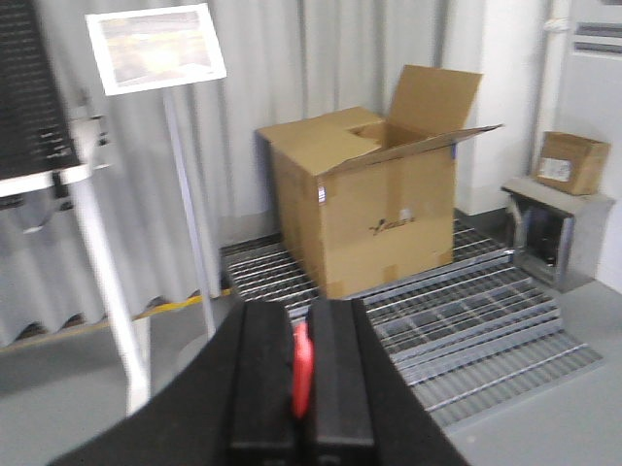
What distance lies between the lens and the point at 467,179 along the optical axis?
219.4cm

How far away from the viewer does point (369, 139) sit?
188.5 centimetres

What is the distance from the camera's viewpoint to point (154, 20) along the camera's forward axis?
119.9 centimetres

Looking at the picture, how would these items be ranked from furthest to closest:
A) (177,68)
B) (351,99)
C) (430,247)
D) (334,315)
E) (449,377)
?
(351,99) → (430,247) → (449,377) → (177,68) → (334,315)

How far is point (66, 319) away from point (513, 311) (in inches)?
64.41

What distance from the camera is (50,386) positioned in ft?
5.299

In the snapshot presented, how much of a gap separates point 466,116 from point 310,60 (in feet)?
2.251

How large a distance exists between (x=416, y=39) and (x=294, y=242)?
94.3 cm

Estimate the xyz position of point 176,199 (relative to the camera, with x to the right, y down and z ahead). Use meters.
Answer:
(-0.465, -0.048, 1.830)

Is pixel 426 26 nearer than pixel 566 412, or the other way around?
pixel 566 412

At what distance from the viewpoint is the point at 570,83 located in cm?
183.3

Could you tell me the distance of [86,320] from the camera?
1.883 m

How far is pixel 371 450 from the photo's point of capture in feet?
0.225

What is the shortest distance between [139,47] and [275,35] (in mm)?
751

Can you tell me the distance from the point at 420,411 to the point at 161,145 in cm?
177.0

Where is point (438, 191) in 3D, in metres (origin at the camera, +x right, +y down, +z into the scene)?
(0.458, -0.067, 1.566)

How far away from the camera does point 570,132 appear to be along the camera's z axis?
74.31 inches

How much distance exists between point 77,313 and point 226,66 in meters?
1.124

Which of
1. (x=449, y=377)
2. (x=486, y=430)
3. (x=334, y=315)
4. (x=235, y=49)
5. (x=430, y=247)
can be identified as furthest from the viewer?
(x=235, y=49)

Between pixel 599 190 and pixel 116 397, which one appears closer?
pixel 116 397

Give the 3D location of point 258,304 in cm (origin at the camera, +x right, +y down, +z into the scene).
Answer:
(-0.9, 2.1, 10.9)

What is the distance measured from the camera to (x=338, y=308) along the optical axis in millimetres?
105

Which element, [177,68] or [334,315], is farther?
[177,68]
